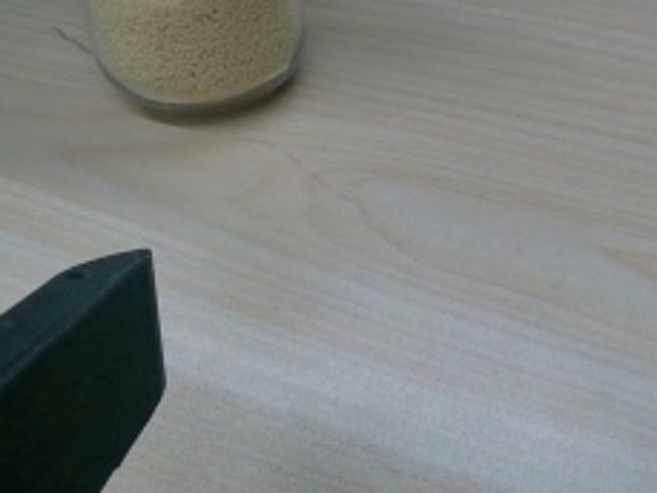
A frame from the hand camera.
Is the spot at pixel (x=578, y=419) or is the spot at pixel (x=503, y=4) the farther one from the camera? The spot at pixel (x=503, y=4).
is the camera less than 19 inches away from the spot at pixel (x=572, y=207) Yep.
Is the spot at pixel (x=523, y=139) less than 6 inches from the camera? Nope.
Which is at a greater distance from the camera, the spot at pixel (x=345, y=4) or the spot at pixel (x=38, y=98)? The spot at pixel (x=345, y=4).
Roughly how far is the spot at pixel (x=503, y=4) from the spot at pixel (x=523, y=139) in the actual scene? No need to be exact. ~5 inches.
